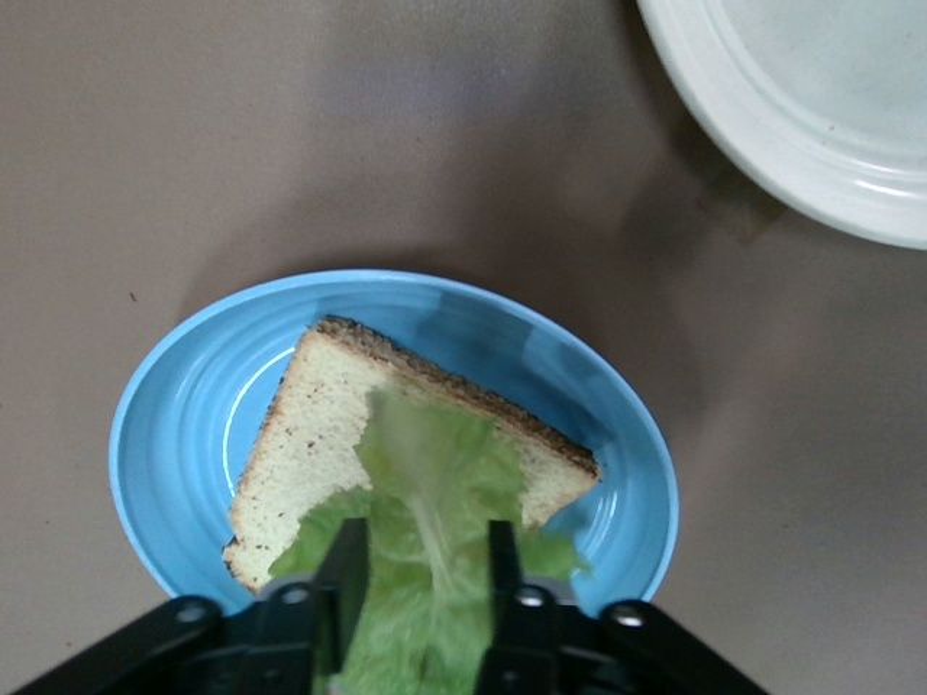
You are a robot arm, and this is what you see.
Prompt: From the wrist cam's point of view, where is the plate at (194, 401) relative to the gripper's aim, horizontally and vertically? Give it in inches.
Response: Left: 3.3 inches, then up: 1.5 inches.

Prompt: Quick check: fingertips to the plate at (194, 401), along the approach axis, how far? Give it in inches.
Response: ~1.5 inches.

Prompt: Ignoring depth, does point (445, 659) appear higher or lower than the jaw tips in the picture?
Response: Lower.

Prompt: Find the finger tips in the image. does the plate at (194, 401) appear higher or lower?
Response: Higher.

